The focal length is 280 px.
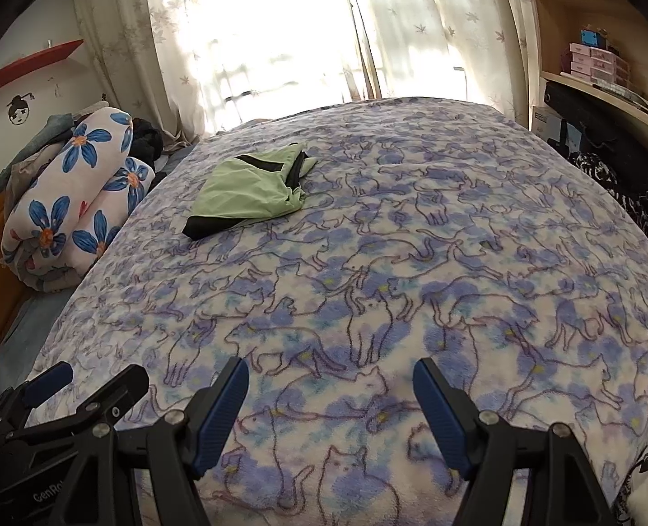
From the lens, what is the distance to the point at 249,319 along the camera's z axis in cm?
36.4

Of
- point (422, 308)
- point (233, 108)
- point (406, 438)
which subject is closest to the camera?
point (406, 438)

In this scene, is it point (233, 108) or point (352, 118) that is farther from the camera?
point (233, 108)

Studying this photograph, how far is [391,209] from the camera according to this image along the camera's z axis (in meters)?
0.498

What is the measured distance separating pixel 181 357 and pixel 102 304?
34.6cm

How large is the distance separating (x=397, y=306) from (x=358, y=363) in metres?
0.094

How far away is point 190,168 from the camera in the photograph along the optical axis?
96.4 centimetres

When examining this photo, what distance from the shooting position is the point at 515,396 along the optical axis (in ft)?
0.678

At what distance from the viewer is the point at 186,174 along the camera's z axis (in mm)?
918

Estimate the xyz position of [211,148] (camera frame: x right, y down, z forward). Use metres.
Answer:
(-0.510, -0.528, 1.108)

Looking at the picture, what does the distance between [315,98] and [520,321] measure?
141.7 cm

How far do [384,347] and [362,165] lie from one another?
507 millimetres

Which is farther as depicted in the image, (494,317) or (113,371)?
(113,371)

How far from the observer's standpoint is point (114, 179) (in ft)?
2.526

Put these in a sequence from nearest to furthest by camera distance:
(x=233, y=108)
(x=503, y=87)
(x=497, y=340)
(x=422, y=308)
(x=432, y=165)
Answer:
1. (x=497, y=340)
2. (x=422, y=308)
3. (x=432, y=165)
4. (x=503, y=87)
5. (x=233, y=108)

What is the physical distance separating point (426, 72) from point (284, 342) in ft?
4.698

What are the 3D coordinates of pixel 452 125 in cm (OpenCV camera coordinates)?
(41.9, -47.0, 76.9)

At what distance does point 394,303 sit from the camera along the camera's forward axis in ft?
1.107

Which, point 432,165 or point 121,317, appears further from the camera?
point 432,165

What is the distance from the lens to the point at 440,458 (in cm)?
18.1

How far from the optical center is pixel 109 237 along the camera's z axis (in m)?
0.712

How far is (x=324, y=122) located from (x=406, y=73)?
57.8 cm

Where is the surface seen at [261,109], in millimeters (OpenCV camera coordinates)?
(-346, -861, 1343)
